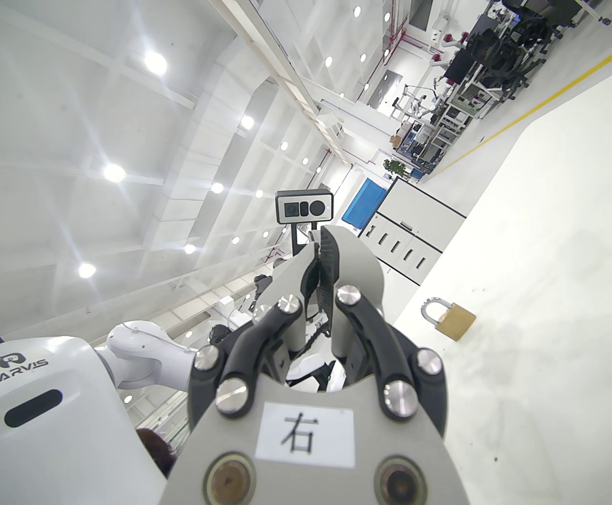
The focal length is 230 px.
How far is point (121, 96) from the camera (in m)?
2.635
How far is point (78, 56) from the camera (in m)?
2.045
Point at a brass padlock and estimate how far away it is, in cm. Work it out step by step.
Location: (455, 321)
Opposite edges: (437, 329), (454, 303)
Size in the image = sqrt((454 - 437)**2 + (329 - 303)**2) = 31 px
Physical size ~ 4.2 cm
Depth = focal length * physical size / size in the image = 230 * 4.2 / 31 = 31.2 cm
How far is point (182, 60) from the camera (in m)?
2.966
